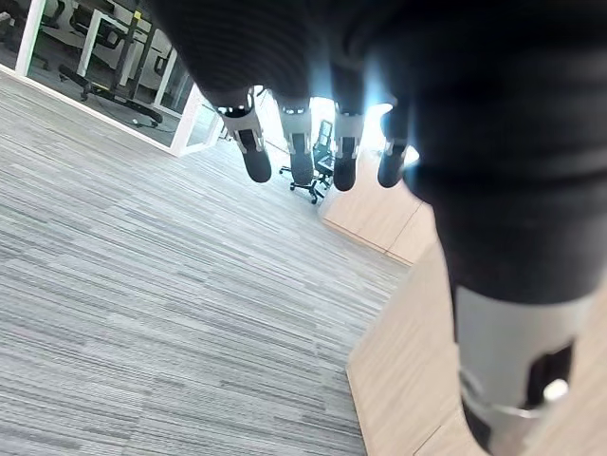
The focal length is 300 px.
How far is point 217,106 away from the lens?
94 millimetres

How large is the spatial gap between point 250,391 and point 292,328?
0.239 metres

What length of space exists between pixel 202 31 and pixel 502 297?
8.6cm

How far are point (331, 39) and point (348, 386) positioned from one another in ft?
2.684

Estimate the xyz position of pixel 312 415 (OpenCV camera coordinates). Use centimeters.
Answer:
(0.4, 37.0, 65.1)

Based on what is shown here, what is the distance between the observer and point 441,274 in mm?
670

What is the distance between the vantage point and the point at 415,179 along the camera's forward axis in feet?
0.213

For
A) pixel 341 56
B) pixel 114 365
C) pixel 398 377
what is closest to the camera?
pixel 341 56

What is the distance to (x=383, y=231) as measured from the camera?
2009mm

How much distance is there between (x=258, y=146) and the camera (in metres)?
0.139

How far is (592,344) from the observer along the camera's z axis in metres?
0.392

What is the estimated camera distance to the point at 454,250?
2.63 inches

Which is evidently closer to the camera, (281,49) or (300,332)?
(281,49)

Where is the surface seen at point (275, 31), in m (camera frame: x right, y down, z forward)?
(-0.007, -0.044, 0.062)

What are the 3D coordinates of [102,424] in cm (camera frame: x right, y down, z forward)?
(-31.5, 27.0, 45.2)

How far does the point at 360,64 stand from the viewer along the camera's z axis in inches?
2.43

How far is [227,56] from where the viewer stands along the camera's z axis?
2.62 inches

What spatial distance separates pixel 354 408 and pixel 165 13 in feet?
2.640

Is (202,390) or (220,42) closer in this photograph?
(220,42)

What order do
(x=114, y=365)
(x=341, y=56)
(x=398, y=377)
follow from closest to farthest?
(x=341, y=56) < (x=114, y=365) < (x=398, y=377)

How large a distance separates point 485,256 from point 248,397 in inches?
25.78

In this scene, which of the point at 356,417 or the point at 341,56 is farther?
the point at 356,417

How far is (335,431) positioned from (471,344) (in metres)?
0.681
